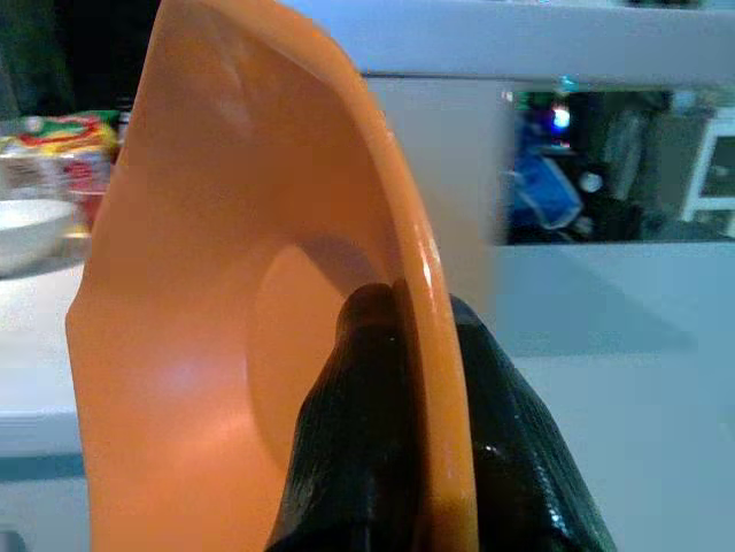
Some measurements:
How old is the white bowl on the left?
The photo can't tell us that.

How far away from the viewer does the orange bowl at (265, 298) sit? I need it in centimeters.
Approx. 15.2 centimeters

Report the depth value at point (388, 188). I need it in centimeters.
Approx. 6.2 centimeters

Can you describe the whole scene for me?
A dark two-fingered gripper is holding an orange bowl by its rim, tipped on its side, close to the camera. Behind it are white surfaces, with a white bowl and some colourful packaging on the left. On the right, an opening shows a blurry, cluttered area with something blue in it.

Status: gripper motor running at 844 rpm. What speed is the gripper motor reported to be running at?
844 rpm

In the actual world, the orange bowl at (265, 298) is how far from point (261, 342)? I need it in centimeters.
Approx. 1.6 centimeters

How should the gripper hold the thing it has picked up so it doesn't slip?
Pinch the rim firmly and move slowly.

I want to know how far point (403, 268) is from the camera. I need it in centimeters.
Approx. 6.2 centimeters

